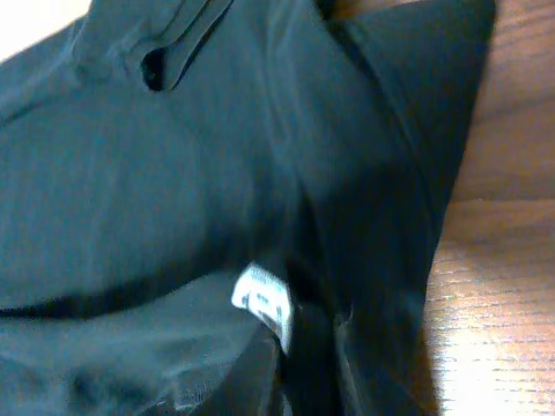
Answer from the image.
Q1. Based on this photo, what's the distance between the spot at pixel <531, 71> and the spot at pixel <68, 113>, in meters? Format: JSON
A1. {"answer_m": 0.273}

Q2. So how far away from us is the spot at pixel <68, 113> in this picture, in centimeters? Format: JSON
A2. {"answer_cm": 26.5}

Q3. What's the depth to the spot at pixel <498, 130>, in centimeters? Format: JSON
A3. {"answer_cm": 14.5}

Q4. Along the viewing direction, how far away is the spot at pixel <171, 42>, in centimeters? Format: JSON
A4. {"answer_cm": 21.7}

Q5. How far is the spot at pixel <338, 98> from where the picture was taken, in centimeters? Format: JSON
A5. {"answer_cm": 16.6}

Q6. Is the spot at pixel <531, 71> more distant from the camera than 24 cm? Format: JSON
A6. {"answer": false}

